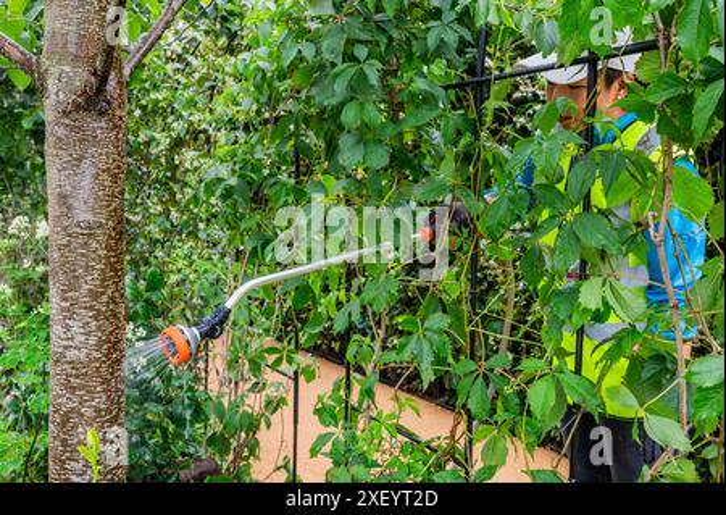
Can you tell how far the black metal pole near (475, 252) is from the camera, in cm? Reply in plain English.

From the lens, the black metal pole near (475, 252) is about 258.0 centimetres away.

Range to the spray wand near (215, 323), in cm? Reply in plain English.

The estimated depth of the spray wand near (215, 323) from the camera is 232.0 centimetres.

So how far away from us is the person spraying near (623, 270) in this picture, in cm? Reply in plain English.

The person spraying near (623, 270) has a depth from the camera of 249.7 centimetres.

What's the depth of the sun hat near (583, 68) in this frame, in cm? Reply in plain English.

From where the picture was taken, the sun hat near (583, 68) is about 235.3 centimetres away.

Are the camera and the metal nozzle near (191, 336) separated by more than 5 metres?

no

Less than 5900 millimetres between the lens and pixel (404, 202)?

yes

